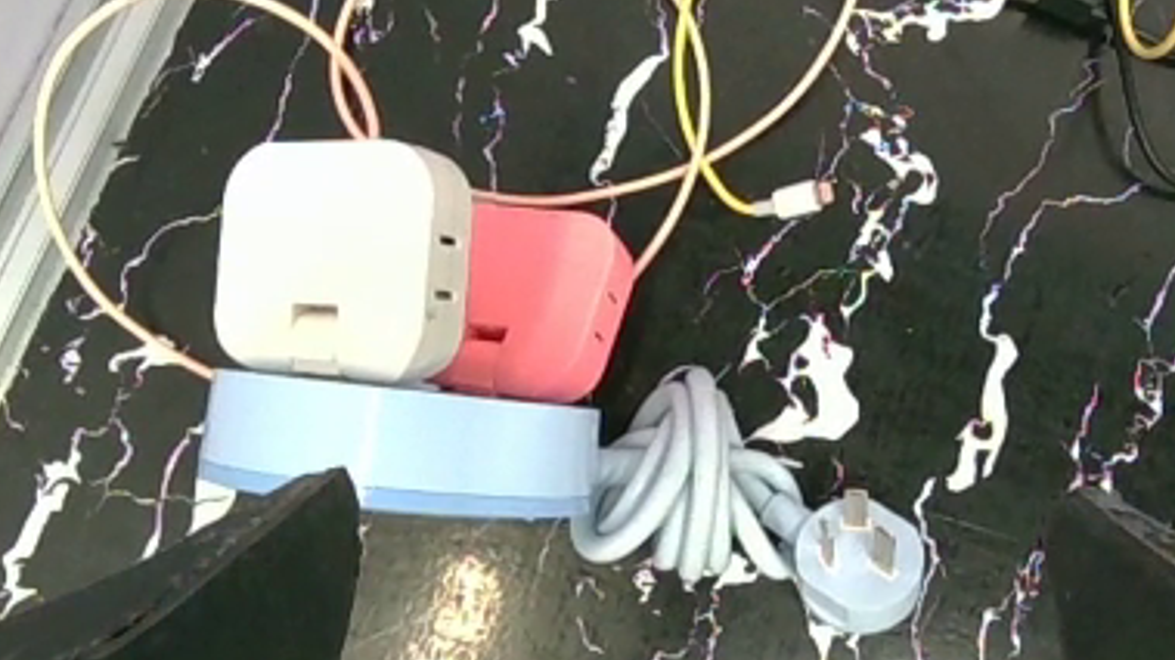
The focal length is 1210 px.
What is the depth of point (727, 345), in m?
0.382
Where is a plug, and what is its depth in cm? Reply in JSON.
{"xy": [860, 556], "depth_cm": 33.4}
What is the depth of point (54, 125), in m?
0.388
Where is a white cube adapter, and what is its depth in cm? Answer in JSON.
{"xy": [342, 264], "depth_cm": 28.4}
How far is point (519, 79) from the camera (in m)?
0.396
